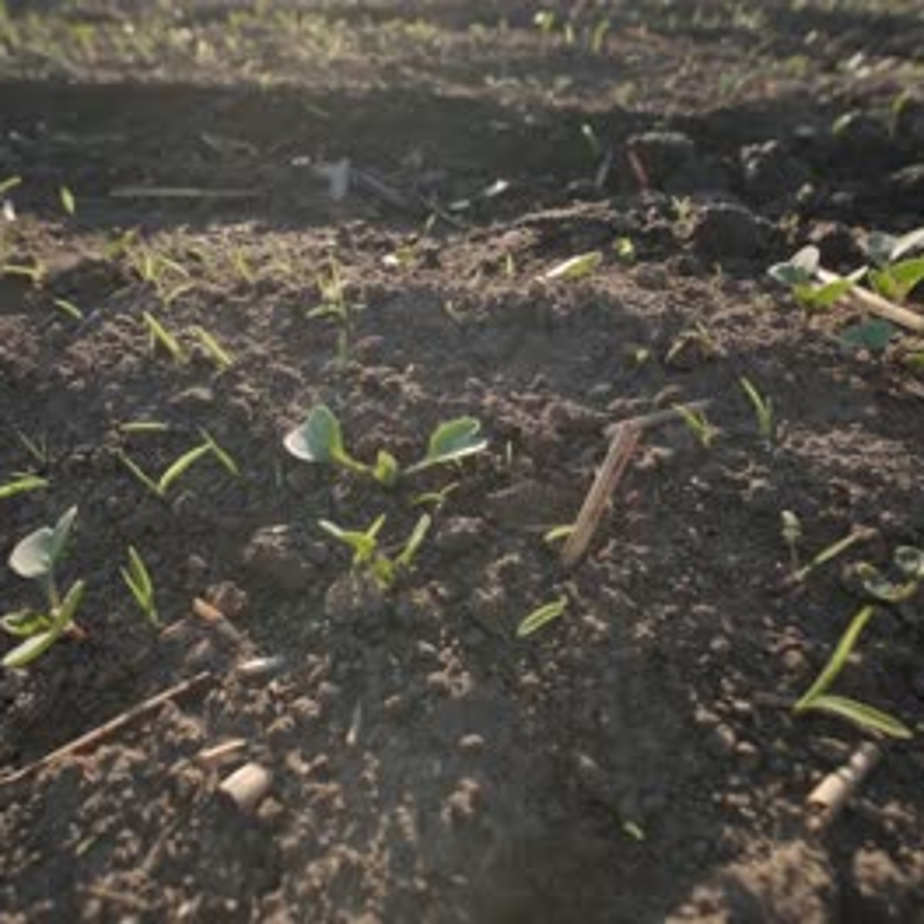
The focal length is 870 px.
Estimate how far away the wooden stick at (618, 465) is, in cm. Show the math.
Edges: (699, 401), (564, 565)
Real span: about 5.4 cm
Apparent span = sqrt((699 - 564)^2 + (565 - 401)^2) = 212 px
Distance from the camera = focal length * real span / apparent span = 870 * 5.4 / 212 = 22.2 cm
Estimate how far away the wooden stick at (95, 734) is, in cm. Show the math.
Edges: (9, 783), (210, 673)
Real span: about 5.0 cm
Apparent span = sqrt((210 - 9)^2 + (783 - 673)^2) = 229 px
Distance from the camera = focal length * real span / apparent span = 870 * 5.0 / 229 = 19.0 cm
